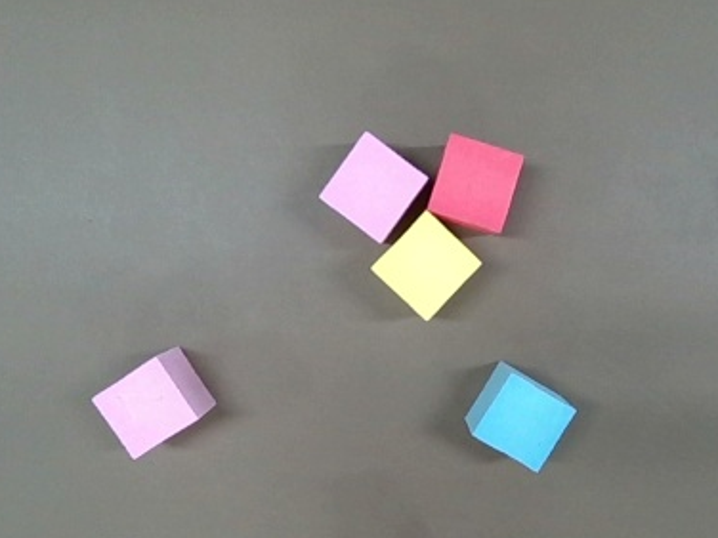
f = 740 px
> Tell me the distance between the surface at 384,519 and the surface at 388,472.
Approx. 4.3 centimetres.
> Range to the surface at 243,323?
Approx. 63.7 centimetres.
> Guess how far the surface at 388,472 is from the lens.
Approx. 63.4 centimetres.
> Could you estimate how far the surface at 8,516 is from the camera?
Approx. 65.2 centimetres.
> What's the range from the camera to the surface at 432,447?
Approx. 63.2 centimetres.
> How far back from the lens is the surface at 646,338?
Approx. 62.0 centimetres.
